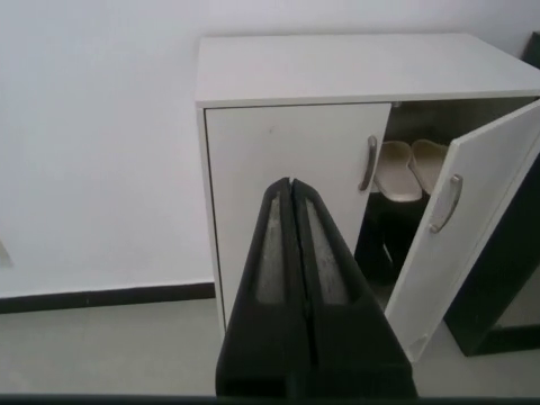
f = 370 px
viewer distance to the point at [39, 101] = 69 cm.
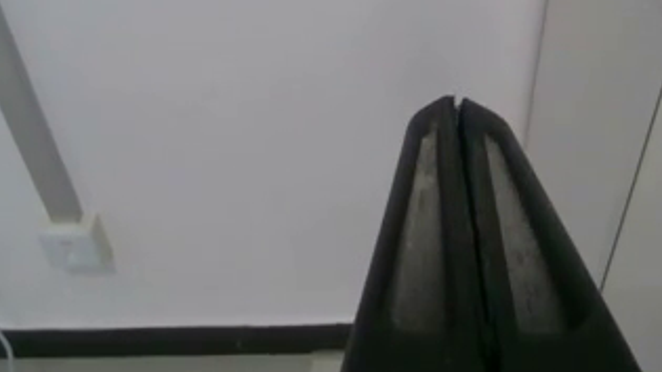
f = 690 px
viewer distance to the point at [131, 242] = 95 cm.
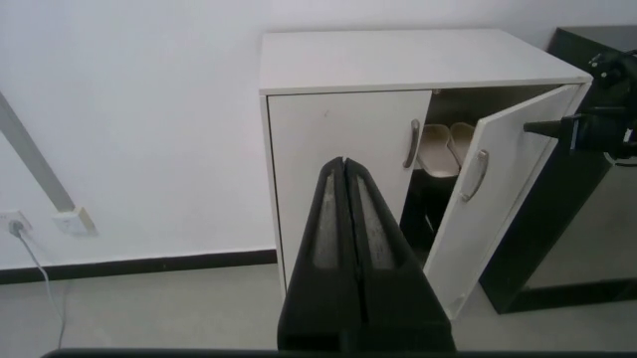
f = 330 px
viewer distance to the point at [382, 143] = 52 cm.
